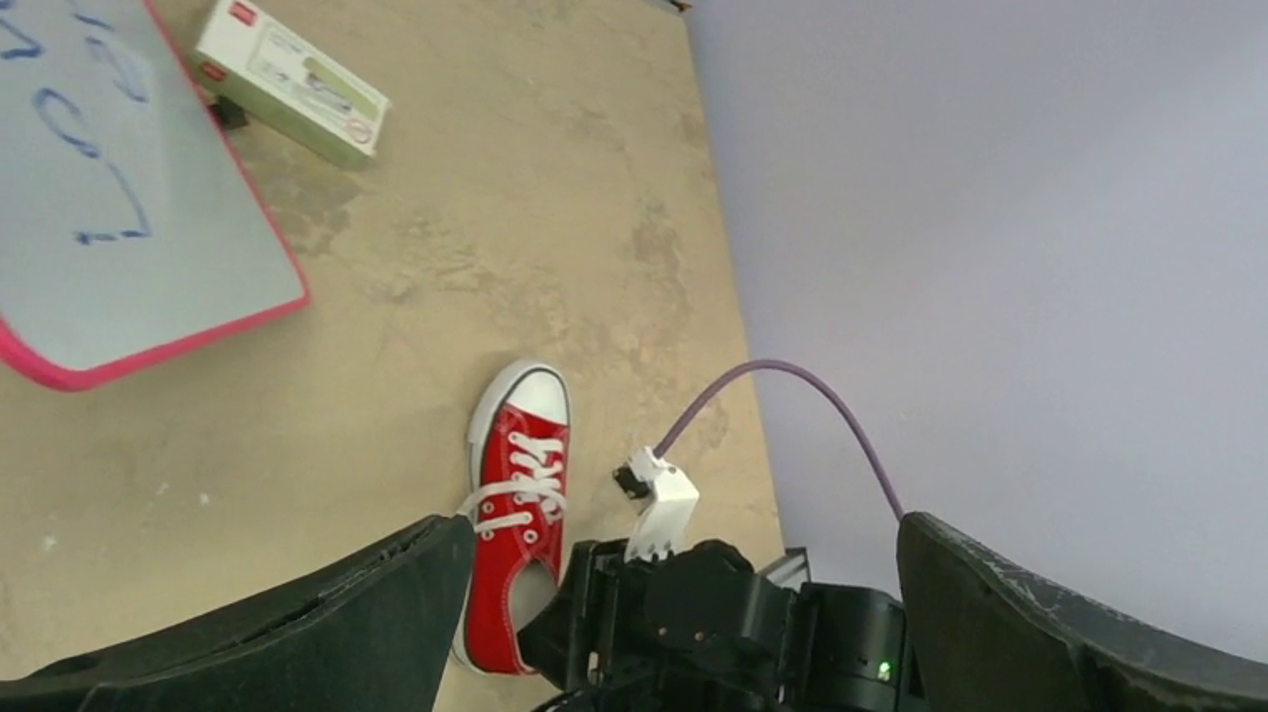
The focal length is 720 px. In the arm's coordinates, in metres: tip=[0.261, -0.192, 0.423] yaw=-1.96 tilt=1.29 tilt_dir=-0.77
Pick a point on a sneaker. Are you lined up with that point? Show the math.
Sneaker: pixel (518, 501)
Spot straight below the gripper: (98, 574)
Offset right in the picture ≈ 0.236 m
Offset up in the picture ≈ 0.062 m
Picture right, in the arm's axes = (cos(yaw), sin(yaw)) = (cos(-1.96), sin(-1.96)) = (-0.379, -0.925)
Picture up, in the arm's axes = (-sin(yaw), cos(yaw)) = (0.925, -0.379)
Move = offset right · picture right + offset up · picture up = 0.236 · (-0.379, -0.925) + 0.062 · (0.925, -0.379) = (-0.032, -0.242) m
New position = tip + move = (0.261, -0.192) + (-0.032, -0.242) = (0.229, -0.434) m
Length of the move = √((-0.032)² + (-0.242)²) = 0.244 m
Lined up (within 0.02 m)? 0.244 ≥ 0.02, so no
